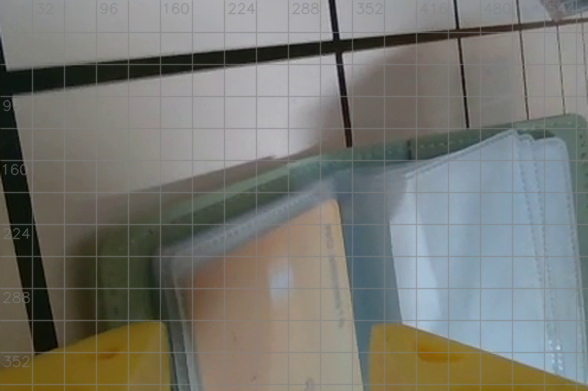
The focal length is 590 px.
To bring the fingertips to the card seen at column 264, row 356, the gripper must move one millimetre left, eighteen millimetres down and fifteen millimetres forward.
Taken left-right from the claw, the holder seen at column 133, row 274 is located twenty-three millimetres left.
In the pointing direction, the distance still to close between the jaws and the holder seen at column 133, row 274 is ten millimetres.
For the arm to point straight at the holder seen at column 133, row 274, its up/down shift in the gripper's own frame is seven millimetres up.
